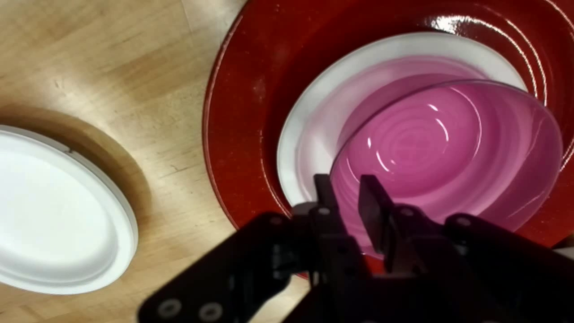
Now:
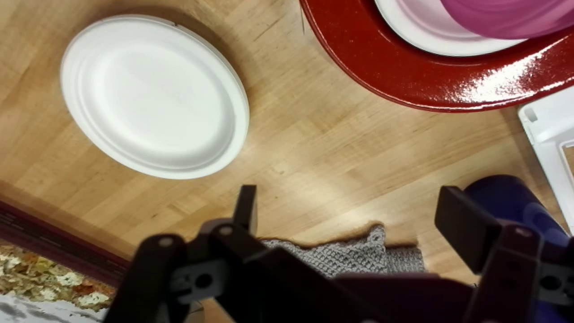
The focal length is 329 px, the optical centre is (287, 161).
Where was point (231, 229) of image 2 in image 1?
on the gripper
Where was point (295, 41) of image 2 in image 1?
[202, 188]
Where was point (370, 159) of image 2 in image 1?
hidden
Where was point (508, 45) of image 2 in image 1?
hidden
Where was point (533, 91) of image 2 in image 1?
hidden
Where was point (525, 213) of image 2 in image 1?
out of view
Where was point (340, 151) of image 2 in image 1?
hidden
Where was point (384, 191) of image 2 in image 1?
out of view
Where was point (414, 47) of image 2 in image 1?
hidden
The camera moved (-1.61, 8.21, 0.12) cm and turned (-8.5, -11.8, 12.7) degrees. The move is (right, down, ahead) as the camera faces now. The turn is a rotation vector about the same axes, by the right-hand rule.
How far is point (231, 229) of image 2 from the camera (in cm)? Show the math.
Same point in image 1: it moves with the camera, so can't triangulate
Estimated depth: about 11.3 cm
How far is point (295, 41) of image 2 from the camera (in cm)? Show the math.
Same point in image 1: (202, 188)
Lens distortion: small
Without the rotation = (202, 188) rotated by (8.5, 11.8, -12.7) degrees = (274, 149)
Parallax in y = 149 - 41 = 108 px
Pixels from centre = 149 - 161 = -12 px
Depth = (focal length * move down - pixels from centre * move ahead) / parallax = (329 * 8.21 - (-12) * 0.12) / 108 = (2701.09 - (-1.44)) / 108 = 2702.53 / 108 = 25.0 cm
